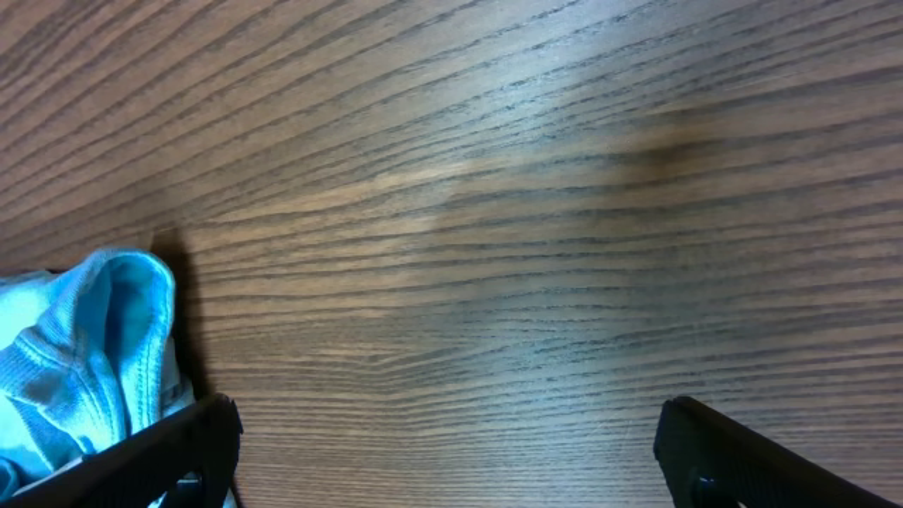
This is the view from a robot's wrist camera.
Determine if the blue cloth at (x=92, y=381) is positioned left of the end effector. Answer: yes
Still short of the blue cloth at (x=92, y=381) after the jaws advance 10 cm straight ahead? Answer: no
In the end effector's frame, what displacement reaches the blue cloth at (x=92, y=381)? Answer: 14.4 cm left / 5.2 cm down / 7.2 cm forward
